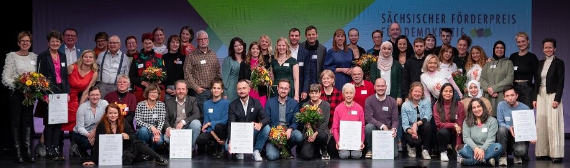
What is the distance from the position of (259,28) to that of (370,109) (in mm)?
2927

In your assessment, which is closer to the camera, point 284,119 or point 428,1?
point 284,119

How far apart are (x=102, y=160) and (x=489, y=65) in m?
4.72

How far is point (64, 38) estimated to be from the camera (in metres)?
9.21

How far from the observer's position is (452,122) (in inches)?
324

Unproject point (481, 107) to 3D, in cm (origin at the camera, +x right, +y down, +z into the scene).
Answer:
(215, 26, 778)

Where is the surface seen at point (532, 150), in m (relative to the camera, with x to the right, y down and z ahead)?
(3.18, 0.86, 9.13)

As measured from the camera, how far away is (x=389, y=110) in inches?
330

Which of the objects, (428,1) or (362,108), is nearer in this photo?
(362,108)

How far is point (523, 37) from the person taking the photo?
8438 mm

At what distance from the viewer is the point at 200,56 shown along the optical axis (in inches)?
350

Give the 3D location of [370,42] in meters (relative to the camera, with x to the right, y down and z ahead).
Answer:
(1.30, -0.63, 10.75)

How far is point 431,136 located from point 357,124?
0.90m

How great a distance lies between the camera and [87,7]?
10758 millimetres

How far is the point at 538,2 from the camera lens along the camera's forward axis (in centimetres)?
1098

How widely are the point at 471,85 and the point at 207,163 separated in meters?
3.19

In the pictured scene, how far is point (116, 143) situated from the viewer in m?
7.46

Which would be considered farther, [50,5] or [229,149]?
[50,5]

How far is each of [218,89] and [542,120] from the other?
380cm

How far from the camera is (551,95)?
8.16 m

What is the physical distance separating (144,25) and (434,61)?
457cm
